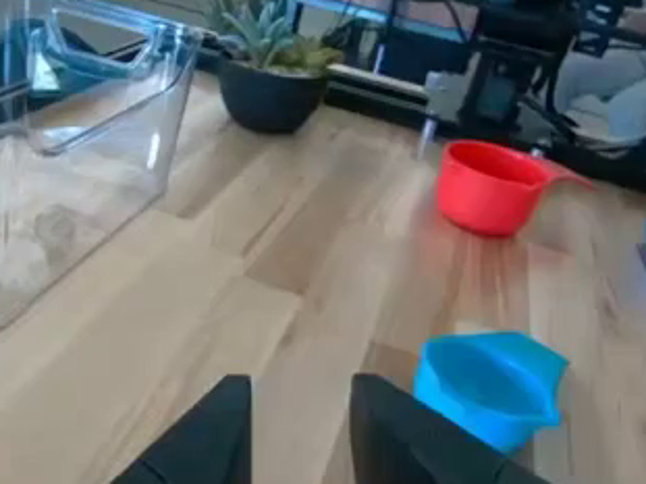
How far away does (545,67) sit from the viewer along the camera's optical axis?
2.242ft

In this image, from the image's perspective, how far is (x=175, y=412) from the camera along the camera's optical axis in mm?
286

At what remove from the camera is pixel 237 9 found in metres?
0.59

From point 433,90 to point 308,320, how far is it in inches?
17.66

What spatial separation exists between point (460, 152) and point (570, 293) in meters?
0.14

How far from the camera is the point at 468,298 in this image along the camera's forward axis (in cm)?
43.4

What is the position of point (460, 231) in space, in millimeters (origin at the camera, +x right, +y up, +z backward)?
(101, 7, -521)

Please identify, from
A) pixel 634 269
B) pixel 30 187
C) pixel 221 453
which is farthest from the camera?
pixel 634 269

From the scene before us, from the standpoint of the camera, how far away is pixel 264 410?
30.1 cm

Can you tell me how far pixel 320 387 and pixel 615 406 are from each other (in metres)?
0.16

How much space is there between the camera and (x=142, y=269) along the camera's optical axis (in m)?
0.38

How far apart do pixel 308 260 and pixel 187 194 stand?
0.11 m

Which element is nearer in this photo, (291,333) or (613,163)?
(291,333)

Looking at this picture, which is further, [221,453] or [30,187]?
[30,187]

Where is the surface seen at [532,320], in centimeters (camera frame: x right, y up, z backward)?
(12.8, -4.9, -42.8)

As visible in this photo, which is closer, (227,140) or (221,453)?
(221,453)

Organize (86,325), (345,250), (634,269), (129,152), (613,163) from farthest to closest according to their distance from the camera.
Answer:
1. (613,163)
2. (634,269)
3. (345,250)
4. (129,152)
5. (86,325)

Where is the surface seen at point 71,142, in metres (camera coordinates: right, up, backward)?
(-0.117, 0.047, -0.306)

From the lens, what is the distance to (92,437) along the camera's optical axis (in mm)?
263

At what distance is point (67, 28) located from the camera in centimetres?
50.6

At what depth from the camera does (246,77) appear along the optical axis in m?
0.58

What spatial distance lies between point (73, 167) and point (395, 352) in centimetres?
19.3

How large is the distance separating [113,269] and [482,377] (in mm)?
206
